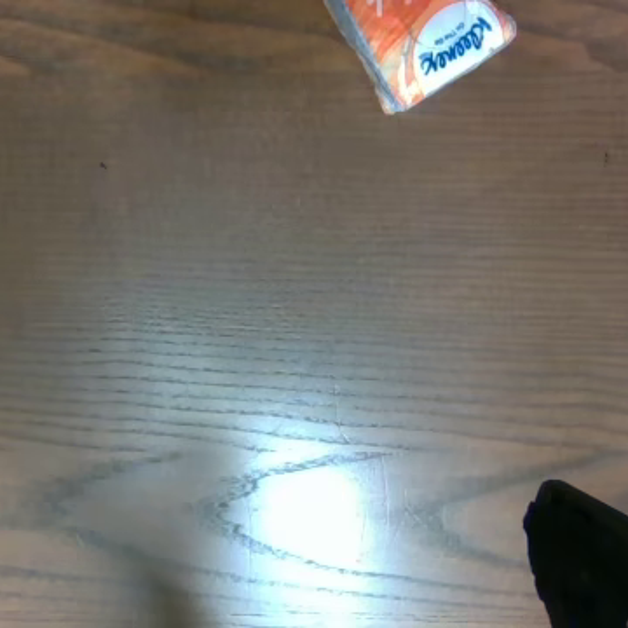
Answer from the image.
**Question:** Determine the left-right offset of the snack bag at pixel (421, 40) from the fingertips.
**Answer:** Right: 0.066 meters

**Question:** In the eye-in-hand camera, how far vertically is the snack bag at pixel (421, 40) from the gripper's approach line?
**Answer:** Up: 0.072 meters

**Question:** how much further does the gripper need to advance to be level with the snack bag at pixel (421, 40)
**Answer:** About 0.166 meters

